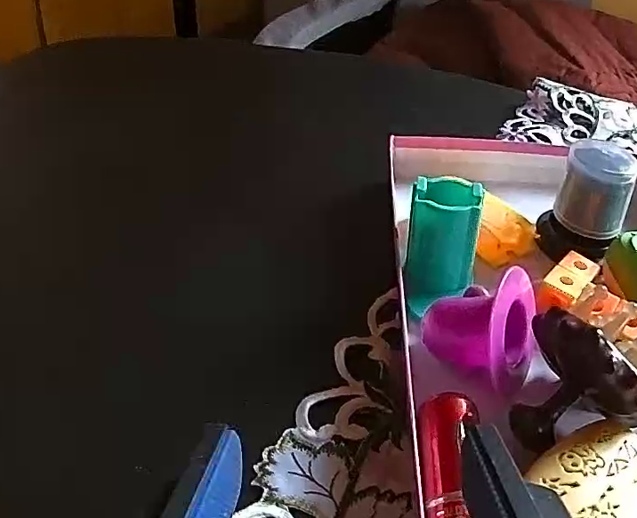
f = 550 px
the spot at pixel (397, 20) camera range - 1012 millimeters
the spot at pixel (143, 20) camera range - 1052 millimeters
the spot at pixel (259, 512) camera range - 190 millimeters
